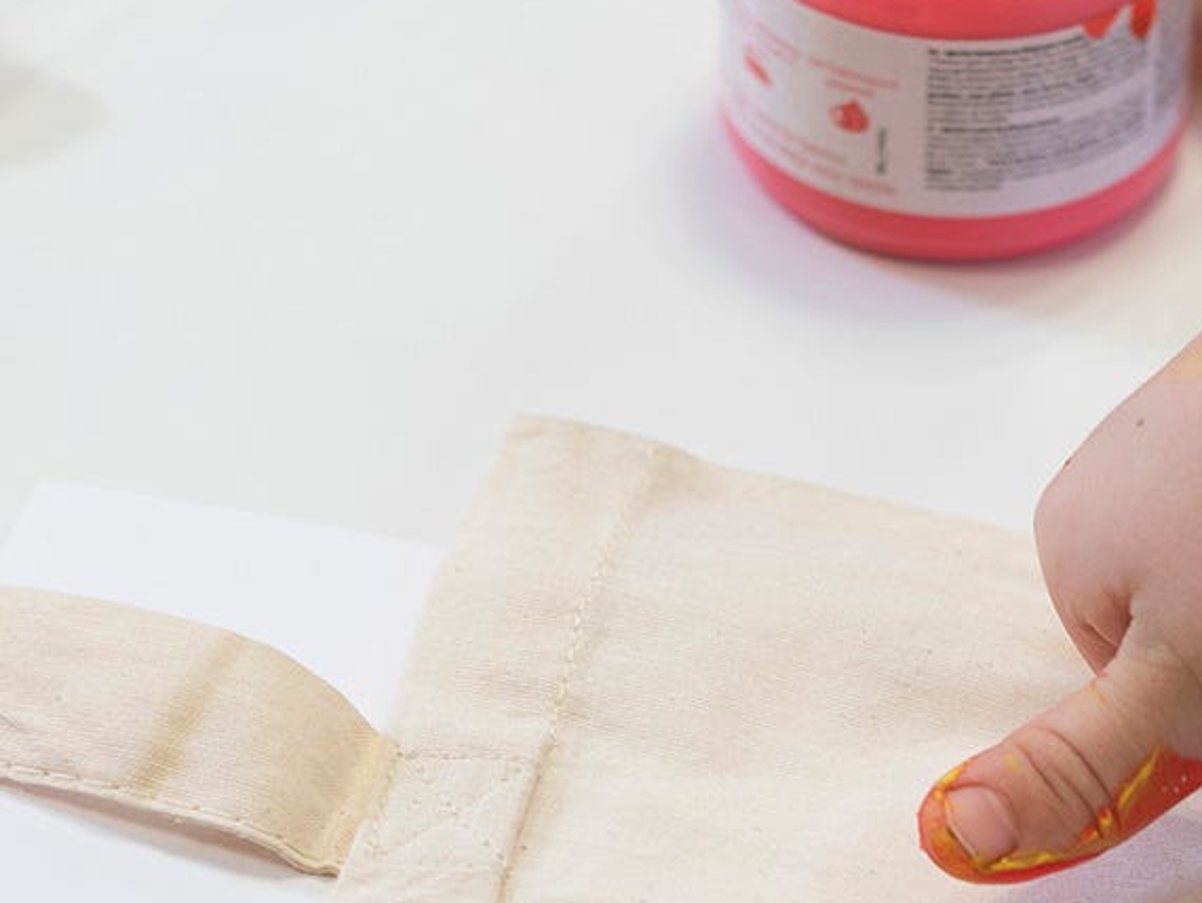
Of the two, the spot at column 11, row 825 and the paint label at column 954, row 102, which is closest to the camera?
spot at column 11, row 825
Of the two, the spot at column 403, row 243 and the spot at column 979, row 863, which is closest to the camera?
spot at column 979, row 863
I'd like the distance from the camera to the spot at column 635, row 633. Give it in m.
0.478
how far between the paint label at column 954, row 102 and the spot at column 403, row 243
Give it in m.
0.084
